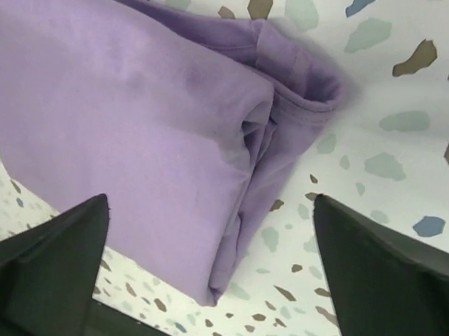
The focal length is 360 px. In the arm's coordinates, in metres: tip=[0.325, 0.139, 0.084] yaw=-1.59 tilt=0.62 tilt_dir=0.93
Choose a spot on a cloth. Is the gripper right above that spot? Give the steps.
Cloth: at (183, 115)
Where the gripper would land: (258, 155)
Offset right in the image ≈ -0.034 m
Offset up in the image ≈ 0.019 m
Image right, in the arm's axes = (cos(yaw), sin(yaw)) = (cos(-1.59), sin(-1.59)) = (-0.019, -1.000)
Image up, in the arm's axes = (-sin(yaw), cos(yaw)) = (1.000, -0.019)
Move = offset right * image right + offset up * image up = -0.034 * (-0.019, -1.000) + 0.019 * (1.000, -0.019) = (0.020, 0.034) m
Goal = tip + move = (0.325, 0.139) + (0.020, 0.034) = (0.345, 0.173) m
Length of the move = sqrt(0.020^2 + 0.034^2) = 0.039 m
Lined up (within 0.02 m)? 0.039 >= 0.02, so no
